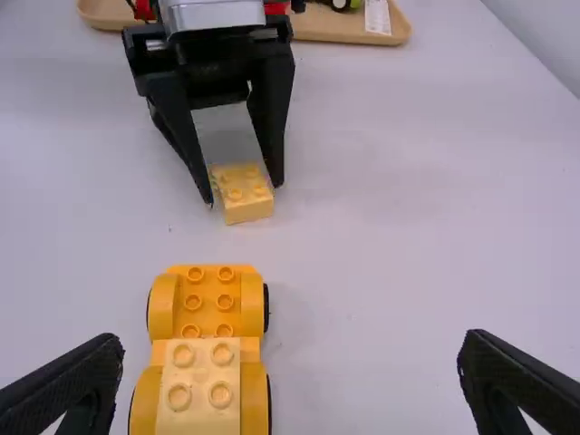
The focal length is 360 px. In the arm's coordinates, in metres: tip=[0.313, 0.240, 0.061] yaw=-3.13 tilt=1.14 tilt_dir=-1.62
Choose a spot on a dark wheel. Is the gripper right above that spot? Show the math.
Dark wheel: pixel (266, 292)
Going straight down, the gripper lands at: (271, 407)
Error right in the image ~ -0.004 m
Error up in the image ~ 0.058 m
Image right, in the arm's axes = (cos(yaw), sin(yaw)) = (cos(-3.13), sin(-3.13)) = (-1.000, -0.012)
Image up, in the arm's axes = (-sin(yaw), cos(yaw)) = (0.012, -1.000)
Move = error right * image right + error up * image up = -0.004 * (-1.000, -0.012) + 0.058 * (0.012, -1.000) = (0.005, -0.058) m
New position = tip + move = (0.313, 0.240) + (0.005, -0.058) = (0.318, 0.182) m
Length of the move = sqrt(0.005**2 + (-0.058)**2) = 0.058 m
Lined up (within 0.02 m)? 0.058 >= 0.02, so no
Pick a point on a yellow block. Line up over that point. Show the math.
Yellow block: pixel (242, 188)
Going straight down, the gripper lands at: (271, 407)
Error right in the image ~ -0.023 m
Error up in the image ~ 0.133 m
Image right, in the arm's axes = (cos(yaw), sin(yaw)) = (cos(-3.13), sin(-3.13)) = (-1.000, -0.012)
Image up, in the arm's axes = (-sin(yaw), cos(yaw)) = (0.012, -1.000)
Move = error right * image right + error up * image up = -0.023 * (-1.000, -0.012) + 0.133 * (0.012, -1.000) = (0.025, -0.133) m
New position = tip + move = (0.313, 0.240) + (0.025, -0.133) = (0.338, 0.107) m
Length of the move = sqrt(0.025**2 + (-0.133)**2) = 0.135 m
Lined up already (within 0.02 m)? 0.135 >= 0.02, so no
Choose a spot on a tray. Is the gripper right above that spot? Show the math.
Tray: pixel (319, 23)
Going straight down, the gripper lands at: (271, 407)
Error right in the image ~ 0.044 m
Error up in the image ~ 0.431 m
Image right, in the arm's axes = (cos(yaw), sin(yaw)) = (cos(-3.13), sin(-3.13)) = (-1.000, -0.012)
Image up, in the arm's axes = (-sin(yaw), cos(yaw)) = (0.012, -1.000)
Move = error right * image right + error up * image up = 0.044 * (-1.000, -0.012) + 0.431 * (0.012, -1.000) = (-0.039, -0.432) m
New position = tip + move = (0.313, 0.240) + (-0.039, -0.432) = (0.274, -0.192) m
Length of the move = sqrt((-0.039)**2 + (-0.432)**2) = 0.434 m
Lined up (within 0.02 m)? 0.434 >= 0.02, so no
